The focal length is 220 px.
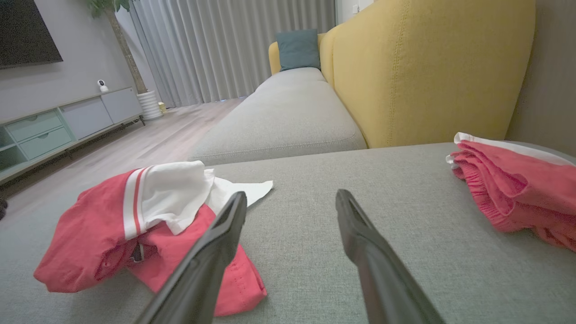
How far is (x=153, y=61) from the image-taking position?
346.4 cm

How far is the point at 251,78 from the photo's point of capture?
3556 millimetres

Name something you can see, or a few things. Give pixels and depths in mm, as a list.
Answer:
- garment (113, 216): 227 mm

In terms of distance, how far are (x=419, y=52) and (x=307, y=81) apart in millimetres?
1094

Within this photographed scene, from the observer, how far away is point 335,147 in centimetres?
61.0

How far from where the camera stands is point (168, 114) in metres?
3.31

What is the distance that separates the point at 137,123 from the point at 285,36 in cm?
234.9

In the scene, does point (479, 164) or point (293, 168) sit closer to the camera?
point (479, 164)

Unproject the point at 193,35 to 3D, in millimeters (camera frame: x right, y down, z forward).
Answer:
(-1430, -2178, 3274)

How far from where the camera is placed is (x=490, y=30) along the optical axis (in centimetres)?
40.9

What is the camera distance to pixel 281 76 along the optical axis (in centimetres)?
203.1

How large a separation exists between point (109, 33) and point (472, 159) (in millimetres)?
4136

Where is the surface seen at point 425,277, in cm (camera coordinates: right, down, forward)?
(11.8, 8.4, 18.8)

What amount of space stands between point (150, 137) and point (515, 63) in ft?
8.83

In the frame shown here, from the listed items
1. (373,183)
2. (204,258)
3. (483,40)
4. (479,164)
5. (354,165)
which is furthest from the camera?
(483,40)

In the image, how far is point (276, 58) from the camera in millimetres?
2616

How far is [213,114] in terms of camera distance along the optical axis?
2.88 meters

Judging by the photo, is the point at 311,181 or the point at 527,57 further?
the point at 527,57
